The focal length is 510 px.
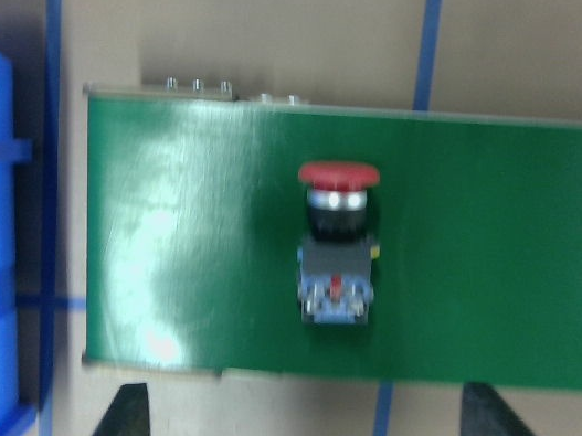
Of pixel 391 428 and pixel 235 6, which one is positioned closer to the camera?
pixel 235 6

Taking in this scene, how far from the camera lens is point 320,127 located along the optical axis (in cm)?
26.7

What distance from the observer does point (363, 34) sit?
0.325 m

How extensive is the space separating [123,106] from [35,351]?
20.1 cm

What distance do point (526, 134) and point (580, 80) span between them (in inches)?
3.95

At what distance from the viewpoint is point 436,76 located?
330 mm

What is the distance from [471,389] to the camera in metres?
0.143

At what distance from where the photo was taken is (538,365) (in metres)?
0.286

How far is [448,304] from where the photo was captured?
0.281 meters

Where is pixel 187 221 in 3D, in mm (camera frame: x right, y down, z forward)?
(-56, 2, 273)

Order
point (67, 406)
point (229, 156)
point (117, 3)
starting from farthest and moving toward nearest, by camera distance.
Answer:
point (67, 406) > point (117, 3) > point (229, 156)

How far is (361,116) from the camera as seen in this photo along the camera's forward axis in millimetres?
266

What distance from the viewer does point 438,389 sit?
1.192 ft

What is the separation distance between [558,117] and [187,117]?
237 mm

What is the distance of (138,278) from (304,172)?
0.107m

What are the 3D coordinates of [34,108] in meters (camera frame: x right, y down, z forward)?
(-0.169, -0.072, 0.330)

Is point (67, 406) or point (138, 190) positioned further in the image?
point (67, 406)

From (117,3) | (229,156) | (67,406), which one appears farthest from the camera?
(67,406)

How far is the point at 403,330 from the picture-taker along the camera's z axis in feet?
0.929

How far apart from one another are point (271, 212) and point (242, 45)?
12.1cm

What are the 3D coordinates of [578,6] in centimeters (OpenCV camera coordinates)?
(18.0, -13.3, 32.5)

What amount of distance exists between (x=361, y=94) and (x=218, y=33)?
100 millimetres

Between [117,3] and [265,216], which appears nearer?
[265,216]
